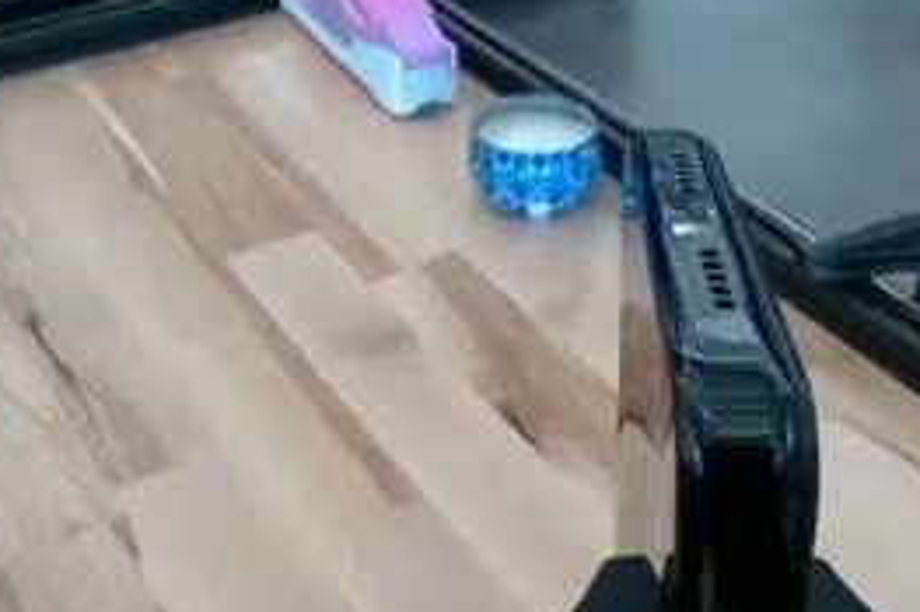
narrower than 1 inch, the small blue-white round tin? no
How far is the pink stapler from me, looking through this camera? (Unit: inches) 23.7
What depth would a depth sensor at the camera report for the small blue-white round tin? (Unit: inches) 21.0
